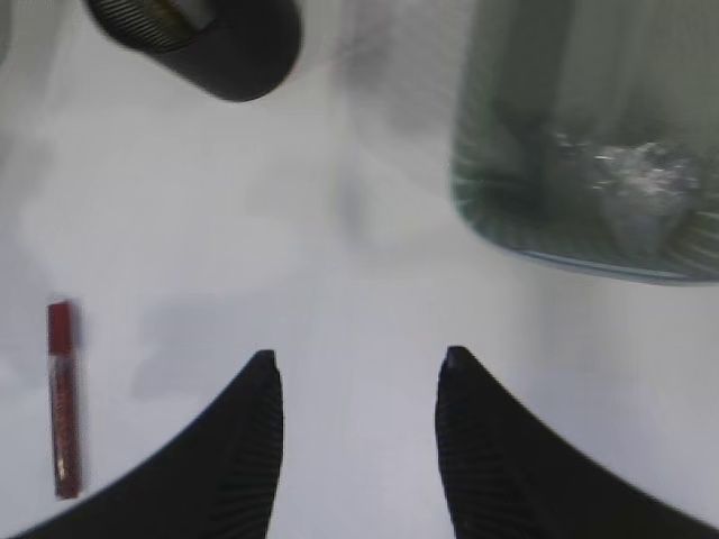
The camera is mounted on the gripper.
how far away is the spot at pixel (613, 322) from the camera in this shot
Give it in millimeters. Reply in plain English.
The spot at pixel (613, 322) is at a depth of 316 mm.
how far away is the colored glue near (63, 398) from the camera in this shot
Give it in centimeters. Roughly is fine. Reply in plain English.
In camera coordinates, the colored glue near (63, 398) has a depth of 37 cm.
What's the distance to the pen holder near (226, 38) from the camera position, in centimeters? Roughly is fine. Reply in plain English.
The range from the camera to the pen holder near (226, 38) is 27 cm.
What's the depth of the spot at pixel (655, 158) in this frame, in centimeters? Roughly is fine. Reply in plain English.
The estimated depth of the spot at pixel (655, 158) from the camera is 26 cm.
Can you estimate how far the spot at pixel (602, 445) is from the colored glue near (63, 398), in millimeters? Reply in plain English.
Straight-line distance, the colored glue near (63, 398) to the spot at pixel (602, 445): 341 mm.
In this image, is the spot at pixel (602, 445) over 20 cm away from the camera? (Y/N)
Y
